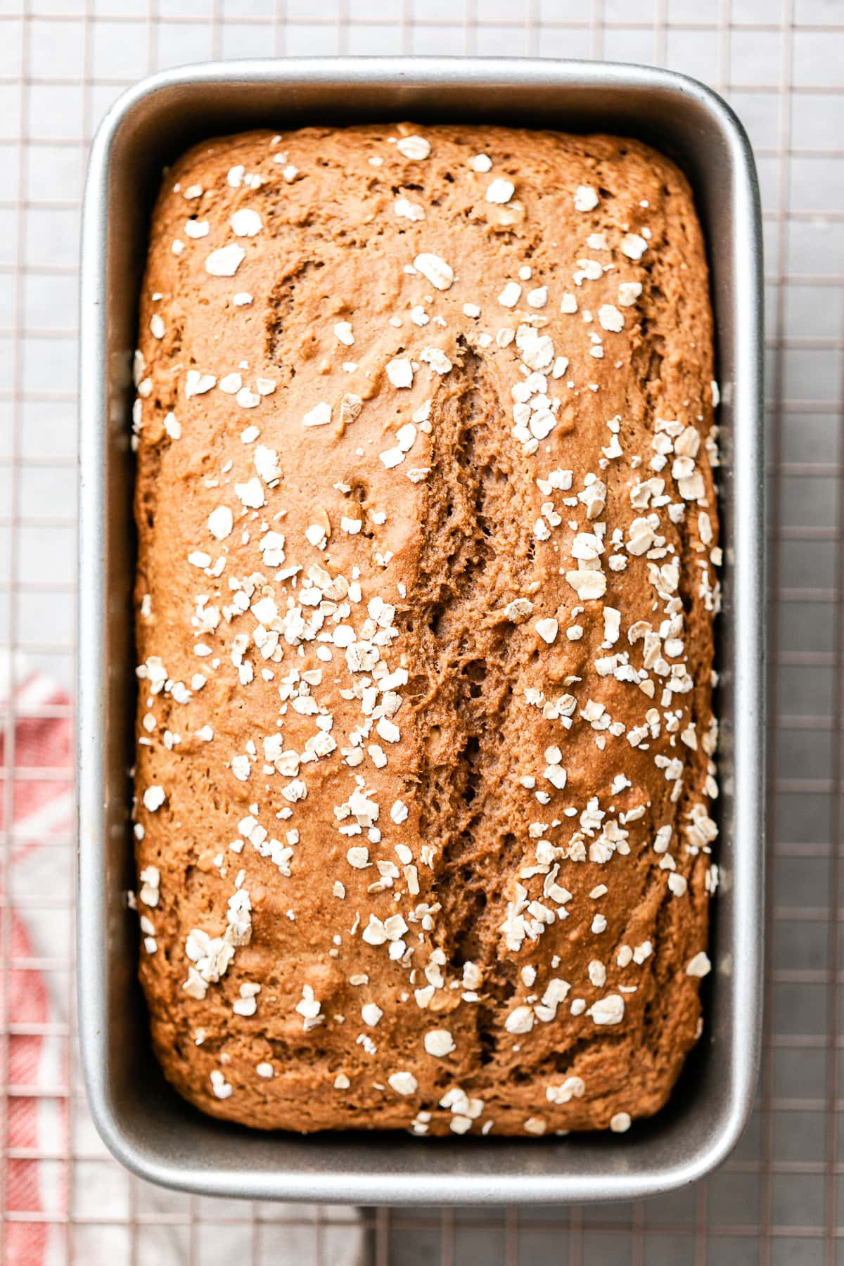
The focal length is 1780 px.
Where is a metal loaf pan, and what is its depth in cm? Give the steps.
Location: (105, 634)
Edge pixels: (406, 1202), (416, 58)
Size in the image = sqrt((416 - 406)^2 + (1202 - 58)^2) = 1144 px
True size: about 23.7 cm
Distance from the camera = focal length * true size / size in the image = 1780 * 23.7 / 1144 = 36.9 cm
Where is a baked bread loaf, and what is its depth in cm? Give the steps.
Location: (423, 626)
Edge pixels: (423, 132), (423, 1127)
Size in the image = 1127 - 132 = 995 px
True size: about 20.4 cm
Distance from the camera = focal length * true size / size in the image = 1780 * 20.4 / 995 = 36.5 cm
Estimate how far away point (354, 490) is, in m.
0.36
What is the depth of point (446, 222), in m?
0.37
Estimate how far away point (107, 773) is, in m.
0.37
